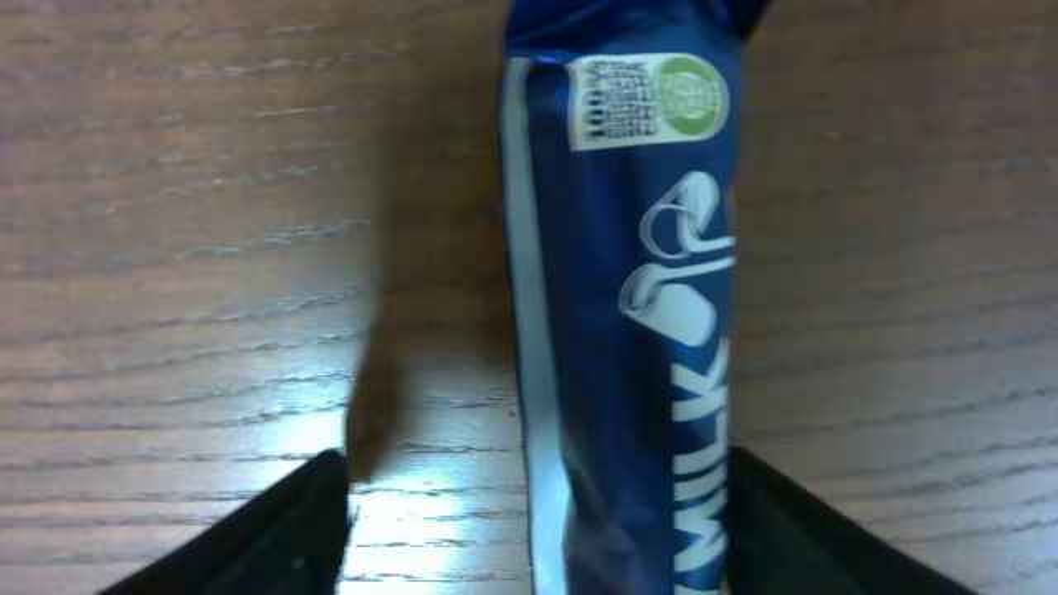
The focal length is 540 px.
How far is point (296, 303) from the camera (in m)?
0.097
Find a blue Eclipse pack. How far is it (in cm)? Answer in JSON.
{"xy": [619, 113], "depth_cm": 6.6}
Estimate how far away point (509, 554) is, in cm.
11.0
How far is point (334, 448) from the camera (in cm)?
10.2
